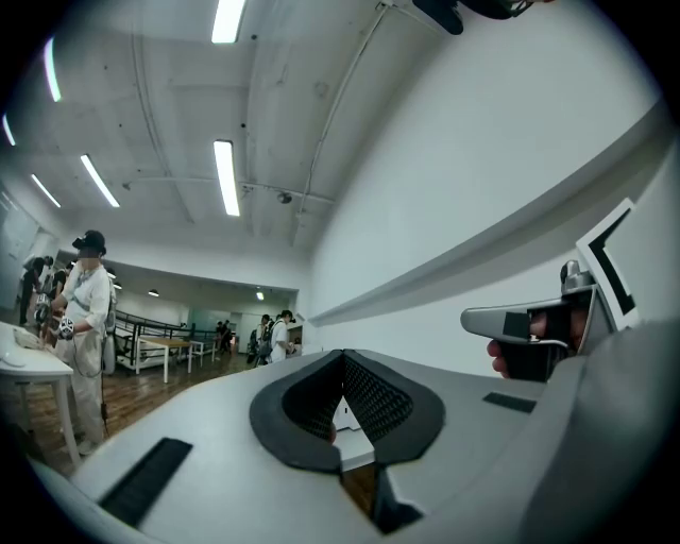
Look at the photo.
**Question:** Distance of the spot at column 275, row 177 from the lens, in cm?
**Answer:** Around 202.2 cm.

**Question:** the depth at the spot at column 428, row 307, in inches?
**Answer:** Around 31.7 in.

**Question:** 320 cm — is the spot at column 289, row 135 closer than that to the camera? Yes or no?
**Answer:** Yes.

